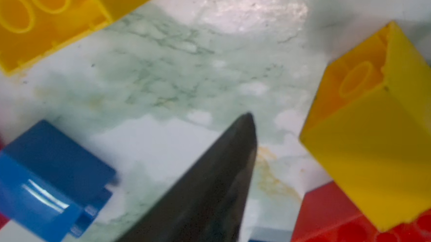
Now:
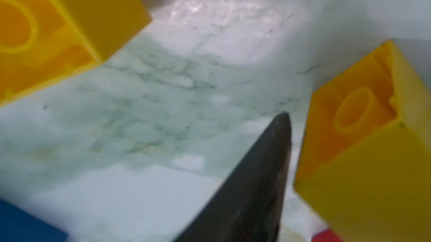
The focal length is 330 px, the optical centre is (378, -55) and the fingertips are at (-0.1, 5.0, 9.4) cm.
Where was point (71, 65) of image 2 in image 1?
[92, 23]
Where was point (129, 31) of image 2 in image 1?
[138, 0]
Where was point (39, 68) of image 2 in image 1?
[72, 25]
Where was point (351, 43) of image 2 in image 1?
[322, 16]
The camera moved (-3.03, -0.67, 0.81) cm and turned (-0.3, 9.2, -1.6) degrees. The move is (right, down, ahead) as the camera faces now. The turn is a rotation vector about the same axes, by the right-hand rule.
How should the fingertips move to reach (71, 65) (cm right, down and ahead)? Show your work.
In image 1: (92, 23)
Lens distortion: small
With the camera's turn undone = (92, 23) rotated by (0.3, -9.2, 1.6) degrees = (-19, 25)
Shift in x = -19 - 71 = -90 px
Pixels from centre = -19 - 378 = -397 px
Depth = (focal length · move right - pixels from centre · move ahead) / shift = (330 · (-3.03) - (-397) · 0.81) / (-90) = (-999.9 - (-321.57)) / (-90) = -678.33 / (-90) = 7.5 cm
Right of the camera ≈ -7.1 cm
Down from the camera ≈ 2.6 cm
Offset = (right, down, depth) - fingertips = (-7.1, 2.6, 7.5) - (-0.1, 5.0, 9.4) = (-7.0, -2.4, -1.9) cm
Between the fingers? no
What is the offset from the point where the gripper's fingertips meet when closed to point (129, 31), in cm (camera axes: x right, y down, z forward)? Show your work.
In image 1: (138, 0)
Lens distortion: small
With the camera's turn undone = (138, 0) rotated by (0.3, -9.2, 1.6) degrees = (44, -2)
Shift in x = 44 - 129 = -85 px
Pixels from centre = 44 - 378 = -334 px
Depth = (focal length · move right - pixels from centre · move ahead) / shift = (330 · (-3.03) - (-334) · 0.81) / (-85) = (-999.9 - (-270.54)) / (-85) = -729.36 / (-85) = 8.6 cm
Right of the camera ≈ -6.6 cm
Down from the camera ≈ 2.1 cm
Offset = (right, down, depth) - fingertips = (-6.6, 2.1, 8.6) - (-0.1, 5.0, 9.4) = (-6.5, -2.9, -0.8) cm
Between the fingers? no
